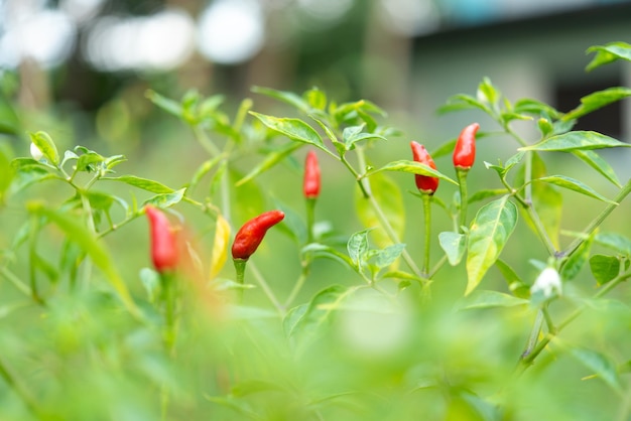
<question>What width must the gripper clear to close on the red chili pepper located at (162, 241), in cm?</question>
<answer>1</answer>
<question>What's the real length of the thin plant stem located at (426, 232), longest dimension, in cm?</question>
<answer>3</answer>
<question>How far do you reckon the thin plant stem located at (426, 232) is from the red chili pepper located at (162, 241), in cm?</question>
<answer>11</answer>
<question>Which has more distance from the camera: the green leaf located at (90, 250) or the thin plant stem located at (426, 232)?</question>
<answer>thin plant stem</answer>
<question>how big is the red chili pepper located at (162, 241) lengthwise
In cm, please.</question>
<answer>2</answer>
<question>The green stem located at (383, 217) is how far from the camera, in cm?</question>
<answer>53</answer>
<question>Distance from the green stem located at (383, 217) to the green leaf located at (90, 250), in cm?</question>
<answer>19</answer>
